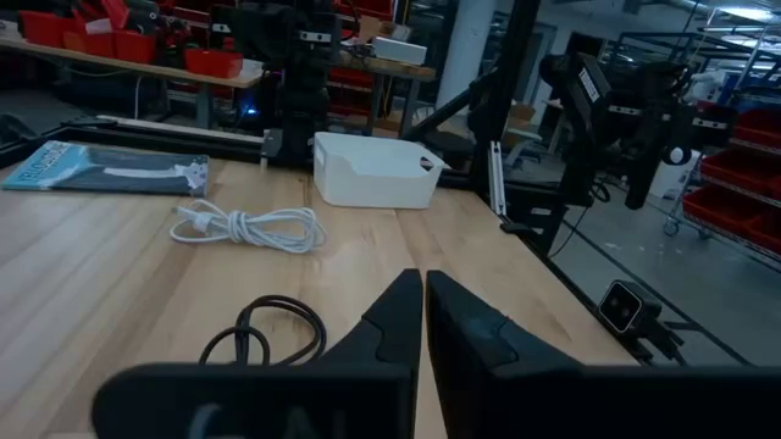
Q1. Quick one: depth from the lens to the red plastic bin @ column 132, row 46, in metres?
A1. 1.850

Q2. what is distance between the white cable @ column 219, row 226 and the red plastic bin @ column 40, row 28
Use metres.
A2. 2.168

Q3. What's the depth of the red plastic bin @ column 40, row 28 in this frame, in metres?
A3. 1.819

